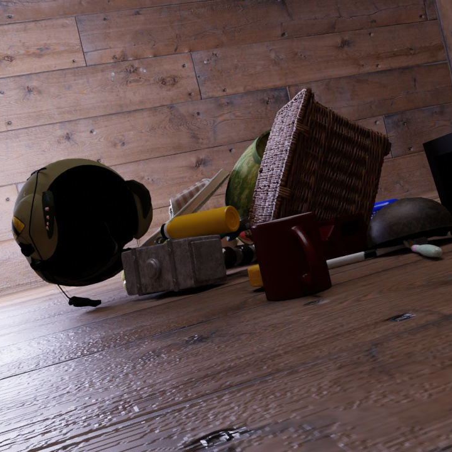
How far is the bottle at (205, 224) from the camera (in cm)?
96.9
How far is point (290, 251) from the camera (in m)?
0.580
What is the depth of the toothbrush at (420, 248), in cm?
70.4
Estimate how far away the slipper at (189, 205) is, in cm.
114.2
